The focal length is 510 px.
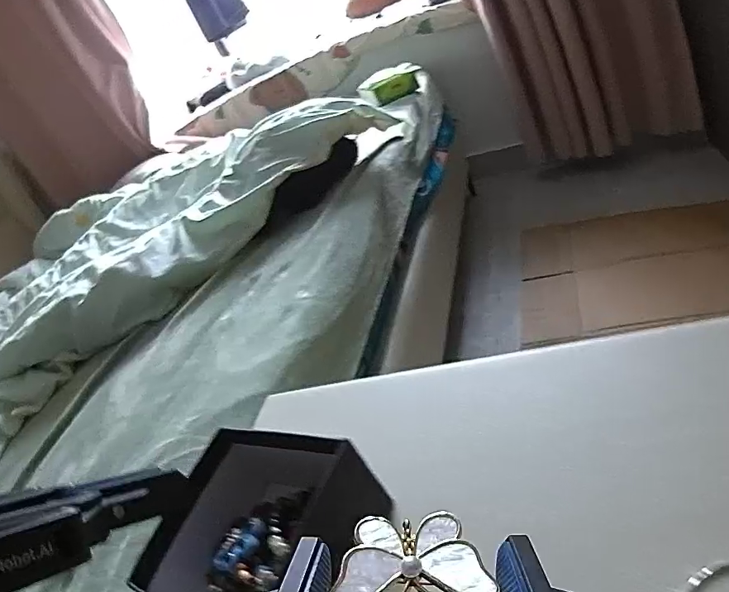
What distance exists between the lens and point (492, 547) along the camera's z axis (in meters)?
0.212

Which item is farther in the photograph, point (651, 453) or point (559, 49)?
point (559, 49)

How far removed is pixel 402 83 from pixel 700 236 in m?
0.791

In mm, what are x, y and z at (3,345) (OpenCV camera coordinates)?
(-691, 44, 798)

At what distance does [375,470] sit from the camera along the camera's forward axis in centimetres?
28.6

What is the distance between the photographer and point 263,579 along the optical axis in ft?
0.692

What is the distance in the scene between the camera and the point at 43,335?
0.758 m

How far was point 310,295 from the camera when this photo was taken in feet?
1.796

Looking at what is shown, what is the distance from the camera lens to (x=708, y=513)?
0.561 feet

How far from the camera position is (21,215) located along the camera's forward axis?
80.36 inches

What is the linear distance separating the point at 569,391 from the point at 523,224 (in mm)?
1155

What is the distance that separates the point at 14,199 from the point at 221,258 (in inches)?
79.14

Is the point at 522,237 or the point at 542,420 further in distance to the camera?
the point at 522,237

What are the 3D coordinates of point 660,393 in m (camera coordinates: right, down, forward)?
(0.158, 0.045, 0.236)

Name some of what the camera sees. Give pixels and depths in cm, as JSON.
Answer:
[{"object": "white table", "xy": [610, 432], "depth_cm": 23.3}, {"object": "pearly butterfly brooch", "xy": [416, 573], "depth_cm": 10.1}, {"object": "box", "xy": [354, 482], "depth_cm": 23.3}]

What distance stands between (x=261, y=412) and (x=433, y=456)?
0.164 metres

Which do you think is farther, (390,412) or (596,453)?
(390,412)

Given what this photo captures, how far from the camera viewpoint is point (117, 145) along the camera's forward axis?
1.782 m
